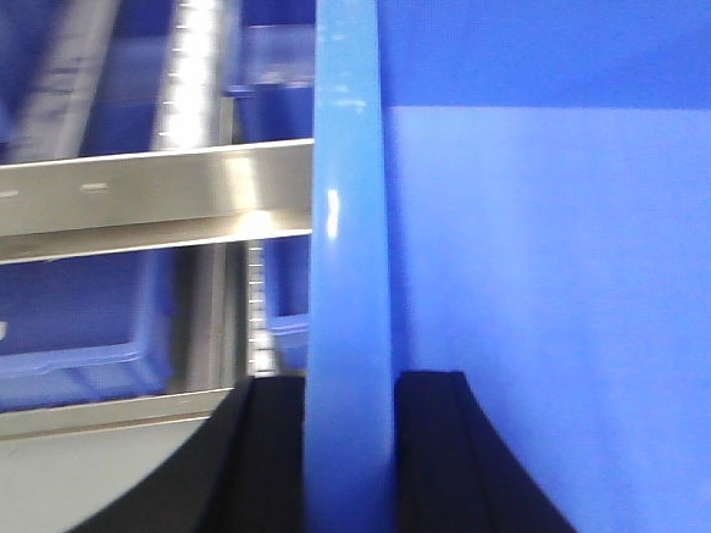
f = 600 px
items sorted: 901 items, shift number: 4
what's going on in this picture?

a long, rounded blue thing stands upright in the middle between dark gripper fingers, with a metal frame and blue containers on the left and a big smooth blue surface on the right.

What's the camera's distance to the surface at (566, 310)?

Approx. 30 cm

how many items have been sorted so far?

901 items

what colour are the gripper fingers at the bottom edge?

black

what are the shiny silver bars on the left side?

they look like parts of a metal rack or frame.

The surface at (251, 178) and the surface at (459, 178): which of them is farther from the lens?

The surface at (251, 178)

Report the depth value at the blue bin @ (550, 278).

Approx. 30 cm

